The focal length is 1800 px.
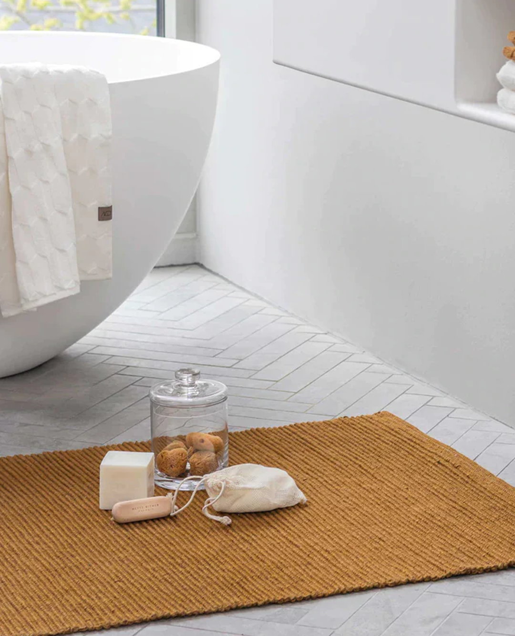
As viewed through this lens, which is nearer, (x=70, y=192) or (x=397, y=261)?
(x=70, y=192)

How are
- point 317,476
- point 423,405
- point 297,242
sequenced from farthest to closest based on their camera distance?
1. point 297,242
2. point 423,405
3. point 317,476

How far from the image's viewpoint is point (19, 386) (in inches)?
192

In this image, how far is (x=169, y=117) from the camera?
457 centimetres

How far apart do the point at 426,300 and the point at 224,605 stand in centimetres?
191

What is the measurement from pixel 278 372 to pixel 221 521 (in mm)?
1503

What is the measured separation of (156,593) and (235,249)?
3.33 metres

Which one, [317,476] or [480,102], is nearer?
[480,102]

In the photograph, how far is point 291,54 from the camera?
11.5ft

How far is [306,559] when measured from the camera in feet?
11.1

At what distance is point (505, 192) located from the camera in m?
4.31

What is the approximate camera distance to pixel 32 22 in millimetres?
6425

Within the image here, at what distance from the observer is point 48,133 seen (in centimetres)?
409

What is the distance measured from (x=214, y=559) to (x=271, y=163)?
2755mm

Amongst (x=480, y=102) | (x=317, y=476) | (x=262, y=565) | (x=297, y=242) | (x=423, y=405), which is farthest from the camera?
(x=297, y=242)

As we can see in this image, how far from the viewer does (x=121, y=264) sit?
4746mm

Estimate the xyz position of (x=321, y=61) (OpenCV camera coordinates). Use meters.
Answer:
(0.12, -0.47, 3.31)

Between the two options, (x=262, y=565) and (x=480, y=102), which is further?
(x=262, y=565)

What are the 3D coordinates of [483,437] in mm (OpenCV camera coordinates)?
(549, 290, 4371)

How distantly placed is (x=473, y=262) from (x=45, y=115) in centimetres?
117

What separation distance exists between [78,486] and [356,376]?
1.35m

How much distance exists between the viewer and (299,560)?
3370 mm

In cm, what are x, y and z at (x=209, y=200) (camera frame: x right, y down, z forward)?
(-18, -44, 671)
